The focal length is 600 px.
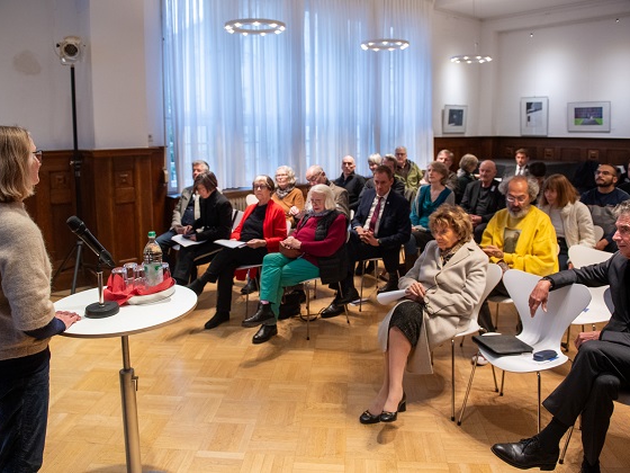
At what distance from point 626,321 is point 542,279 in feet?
1.67

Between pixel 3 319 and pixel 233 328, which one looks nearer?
pixel 3 319

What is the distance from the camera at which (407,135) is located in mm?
10217

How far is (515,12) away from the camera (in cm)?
1126

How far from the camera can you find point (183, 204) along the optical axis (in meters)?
6.25

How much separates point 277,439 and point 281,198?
11.1 feet

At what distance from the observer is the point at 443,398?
3.76 meters

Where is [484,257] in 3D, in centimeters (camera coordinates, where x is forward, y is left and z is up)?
(368, -103, -13)

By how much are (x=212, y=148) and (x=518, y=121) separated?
23.5 ft

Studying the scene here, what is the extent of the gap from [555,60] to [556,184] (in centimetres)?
747

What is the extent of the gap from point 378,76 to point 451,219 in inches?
244

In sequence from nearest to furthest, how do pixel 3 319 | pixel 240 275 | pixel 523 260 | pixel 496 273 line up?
pixel 3 319 < pixel 496 273 < pixel 523 260 < pixel 240 275

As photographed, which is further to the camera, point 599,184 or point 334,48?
point 334,48

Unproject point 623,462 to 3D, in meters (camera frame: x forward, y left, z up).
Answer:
(3.02, -1.54, -1.12)

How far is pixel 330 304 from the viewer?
5.48 metres

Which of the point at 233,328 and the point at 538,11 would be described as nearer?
the point at 233,328

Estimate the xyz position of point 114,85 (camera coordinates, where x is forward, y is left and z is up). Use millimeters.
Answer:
(6012, 2022, 1523)

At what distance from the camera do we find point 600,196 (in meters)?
5.58

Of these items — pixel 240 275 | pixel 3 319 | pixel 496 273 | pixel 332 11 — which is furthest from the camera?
pixel 332 11

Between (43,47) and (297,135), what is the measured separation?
3411 millimetres

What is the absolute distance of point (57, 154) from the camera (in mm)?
5947

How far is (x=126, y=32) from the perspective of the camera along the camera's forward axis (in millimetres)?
6041

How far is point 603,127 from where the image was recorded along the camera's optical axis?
10742 mm
